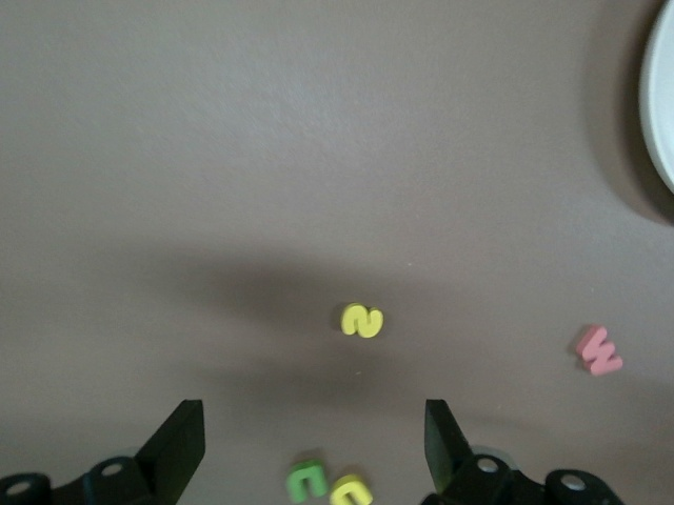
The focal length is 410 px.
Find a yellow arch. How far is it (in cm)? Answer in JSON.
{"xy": [350, 490], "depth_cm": 27.6}
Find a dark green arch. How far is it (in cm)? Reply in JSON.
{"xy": [306, 480], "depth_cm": 27.7}
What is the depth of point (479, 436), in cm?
29.0
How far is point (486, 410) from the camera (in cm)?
28.8
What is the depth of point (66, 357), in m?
0.244
